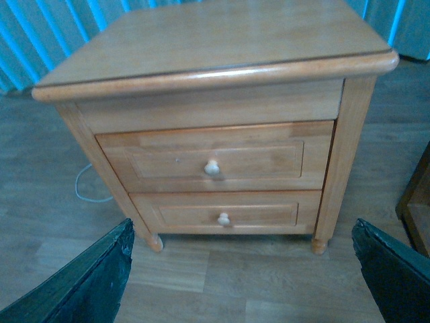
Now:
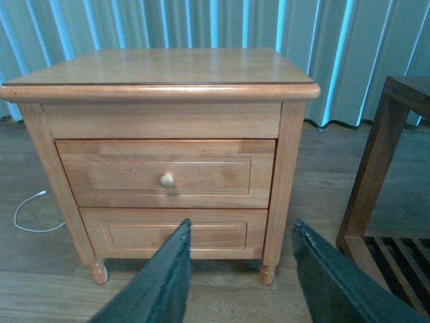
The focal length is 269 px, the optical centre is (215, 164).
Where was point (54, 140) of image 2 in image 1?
[94, 135]
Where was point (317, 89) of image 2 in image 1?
[394, 58]
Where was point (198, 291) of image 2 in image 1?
[249, 259]
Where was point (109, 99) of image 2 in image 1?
[142, 93]
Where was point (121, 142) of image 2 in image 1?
[160, 133]
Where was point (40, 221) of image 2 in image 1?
[97, 191]
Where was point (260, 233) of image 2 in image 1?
[312, 212]
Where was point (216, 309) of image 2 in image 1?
[267, 279]
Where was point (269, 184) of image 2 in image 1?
[324, 166]
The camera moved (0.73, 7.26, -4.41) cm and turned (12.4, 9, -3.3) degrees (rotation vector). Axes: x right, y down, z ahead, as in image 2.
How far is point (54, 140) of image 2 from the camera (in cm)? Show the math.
In image 1: (94, 135)
Lens distortion: small
Corrected for the turn = (94, 135) rotated by (-12.4, -9, 3.3) degrees = (40, 185)
Shift in y = 185 - 140 = 45 px
Pixels from centre = 185 - 164 = 21 px
Depth = (focal length * move down - pixels from centre * move ahead) / shift = (269 * 7.26 - 21 * (-4.41)) / 45 = (1952.94 - (-92.61)) / 45 = 2045.55 / 45 = 45.5 cm
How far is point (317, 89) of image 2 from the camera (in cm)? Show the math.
In image 1: (394, 58)
Lens distortion: small
Corrected for the turn = (394, 58) rotated by (-12.4, -9, 3.3) degrees = (334, 135)
Shift in y = 135 - 89 = 46 px
Pixels from centre = 135 - 164 = -29 px
Depth = (focal length * move down - pixels from centre * move ahead) / shift = (269 * 7.26 - (-29) * (-4.41)) / 46 = (1952.94 - 127.89) / 46 = 1825.05 / 46 = 39.7 cm
